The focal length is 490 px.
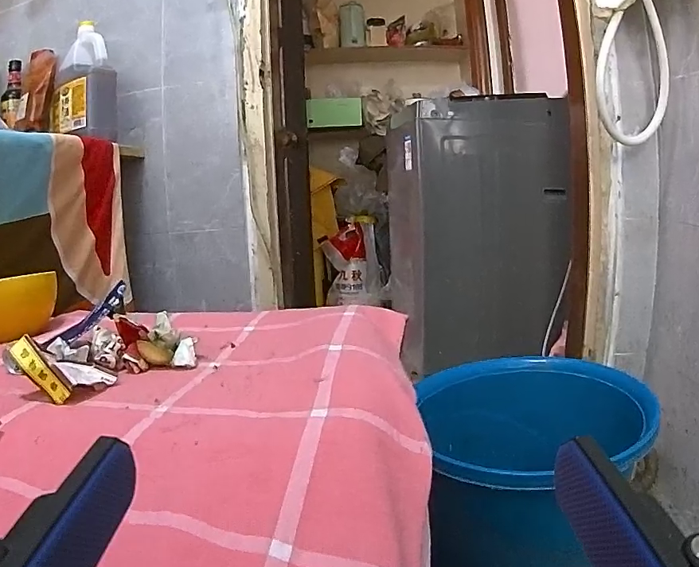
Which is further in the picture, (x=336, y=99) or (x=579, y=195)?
(x=336, y=99)

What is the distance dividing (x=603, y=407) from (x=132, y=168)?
89.2cm

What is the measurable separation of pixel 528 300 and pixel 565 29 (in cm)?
73.8

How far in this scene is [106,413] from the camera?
0.282m

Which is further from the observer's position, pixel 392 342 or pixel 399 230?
pixel 399 230

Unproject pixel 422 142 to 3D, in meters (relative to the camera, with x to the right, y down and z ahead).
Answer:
(0.188, -0.365, 1.220)

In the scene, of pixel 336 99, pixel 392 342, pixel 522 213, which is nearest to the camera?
pixel 392 342

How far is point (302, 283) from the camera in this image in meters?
1.770

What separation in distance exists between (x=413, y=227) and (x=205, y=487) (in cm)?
122.0

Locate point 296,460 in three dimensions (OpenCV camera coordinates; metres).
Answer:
(-0.027, 0.090, 0.237)

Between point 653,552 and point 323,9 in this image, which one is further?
point 323,9

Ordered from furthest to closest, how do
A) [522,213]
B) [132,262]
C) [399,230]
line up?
[399,230] > [522,213] > [132,262]

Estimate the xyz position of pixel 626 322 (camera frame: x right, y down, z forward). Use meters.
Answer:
(0.598, 0.078, 0.934)

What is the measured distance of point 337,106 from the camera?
192.5 cm

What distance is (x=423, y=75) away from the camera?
2100 mm

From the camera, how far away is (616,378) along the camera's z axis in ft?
1.553

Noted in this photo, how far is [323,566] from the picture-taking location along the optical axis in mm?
184

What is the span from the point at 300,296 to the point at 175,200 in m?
0.921

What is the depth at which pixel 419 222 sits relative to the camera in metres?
1.289

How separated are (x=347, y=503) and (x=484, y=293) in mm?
1155

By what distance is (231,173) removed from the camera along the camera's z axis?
0.889m

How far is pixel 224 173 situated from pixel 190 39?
0.286 m

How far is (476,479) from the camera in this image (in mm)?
345
